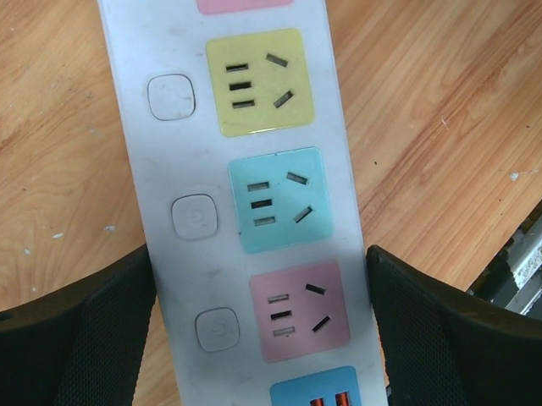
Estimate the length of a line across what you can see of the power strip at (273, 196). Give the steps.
True size ≈ 7.3 cm
Endpoints: (143, 218), (353, 184)
Size in the image = √((353 - 143)² + (218 - 184)²) = 213 px
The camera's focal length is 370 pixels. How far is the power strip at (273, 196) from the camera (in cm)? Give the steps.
Depth = focal length × true size / size in the image = 370 × 7.3 / 213 = 12.7 cm
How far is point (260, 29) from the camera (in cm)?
12.3
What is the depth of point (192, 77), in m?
0.12
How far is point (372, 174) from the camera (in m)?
0.17
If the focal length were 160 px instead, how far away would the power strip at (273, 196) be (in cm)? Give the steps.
Depth = focal length × true size / size in the image = 160 × 7.3 / 213 = 5.5 cm
